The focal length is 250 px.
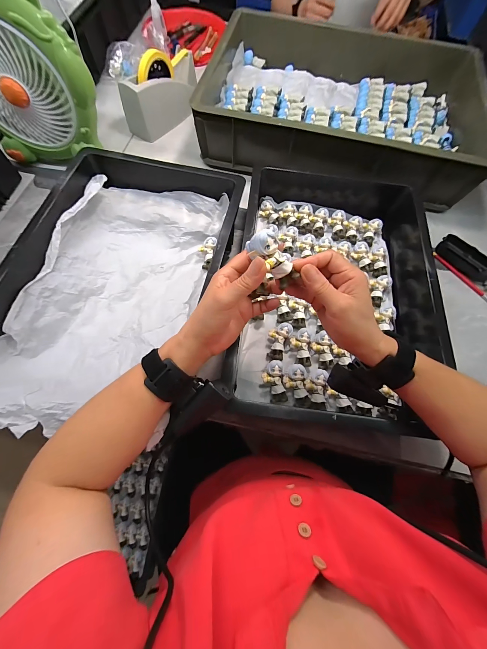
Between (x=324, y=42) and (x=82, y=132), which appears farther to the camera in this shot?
(x=324, y=42)

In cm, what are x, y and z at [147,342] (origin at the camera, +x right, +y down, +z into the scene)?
(-13.6, 2.6, 35.7)

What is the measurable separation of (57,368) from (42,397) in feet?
0.249

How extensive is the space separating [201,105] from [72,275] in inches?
15.05

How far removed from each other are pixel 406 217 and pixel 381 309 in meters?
0.207

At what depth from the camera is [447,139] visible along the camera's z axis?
0.536 metres

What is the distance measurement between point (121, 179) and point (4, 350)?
0.355 metres

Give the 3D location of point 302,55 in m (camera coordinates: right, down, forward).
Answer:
(0.145, -0.659, 0.618)

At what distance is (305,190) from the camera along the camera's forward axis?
0.529 metres

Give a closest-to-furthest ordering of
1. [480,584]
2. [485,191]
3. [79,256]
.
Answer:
[480,584] < [79,256] < [485,191]

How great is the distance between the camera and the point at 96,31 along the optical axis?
59.6cm

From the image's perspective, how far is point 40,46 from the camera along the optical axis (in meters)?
0.370

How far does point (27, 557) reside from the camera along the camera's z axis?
179mm

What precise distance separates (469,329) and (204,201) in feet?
1.702

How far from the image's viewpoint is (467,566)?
0.165 meters

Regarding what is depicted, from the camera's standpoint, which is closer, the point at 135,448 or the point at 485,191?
the point at 135,448

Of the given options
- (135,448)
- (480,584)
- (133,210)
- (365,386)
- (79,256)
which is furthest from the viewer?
(133,210)

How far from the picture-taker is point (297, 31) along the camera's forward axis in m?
0.590

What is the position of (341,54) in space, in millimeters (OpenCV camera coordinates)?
(236, -650, 606)

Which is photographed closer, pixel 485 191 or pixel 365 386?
pixel 365 386

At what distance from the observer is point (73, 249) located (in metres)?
0.414

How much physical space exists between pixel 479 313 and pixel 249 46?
0.791 meters

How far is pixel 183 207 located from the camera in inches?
18.53
